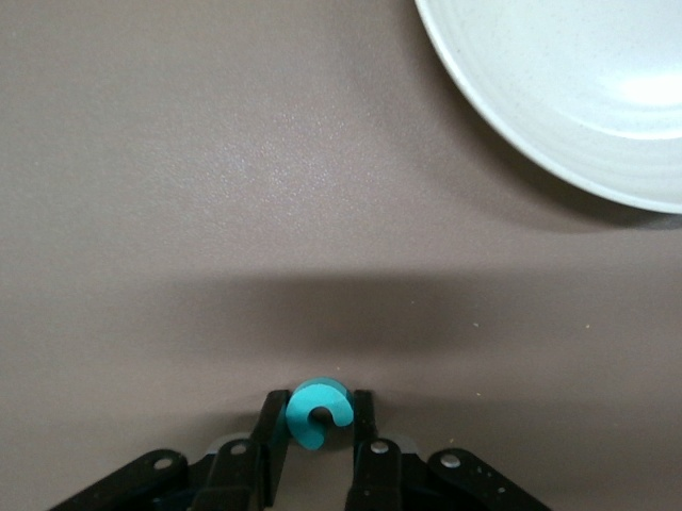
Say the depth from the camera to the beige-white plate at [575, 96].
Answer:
5.9 inches.
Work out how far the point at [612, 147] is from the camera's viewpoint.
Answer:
5.8 inches.
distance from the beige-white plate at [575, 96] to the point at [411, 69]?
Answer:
2.4 inches.
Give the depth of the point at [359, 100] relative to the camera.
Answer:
6.0 inches.
